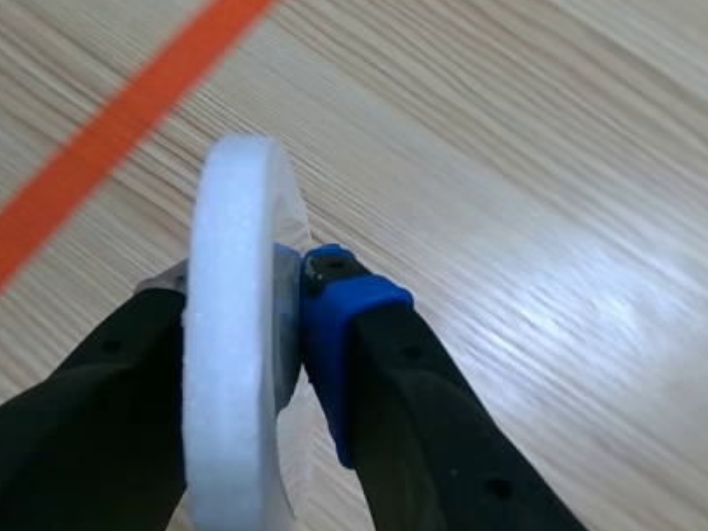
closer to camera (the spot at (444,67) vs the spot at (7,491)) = spot at (7,491)
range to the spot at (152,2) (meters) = 0.254
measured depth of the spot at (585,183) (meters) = 0.250
